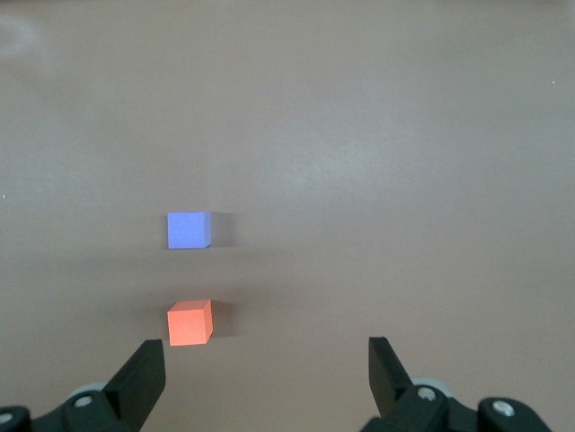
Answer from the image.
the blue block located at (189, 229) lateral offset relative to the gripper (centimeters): left: 15.3
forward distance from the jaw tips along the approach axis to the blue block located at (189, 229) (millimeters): 417
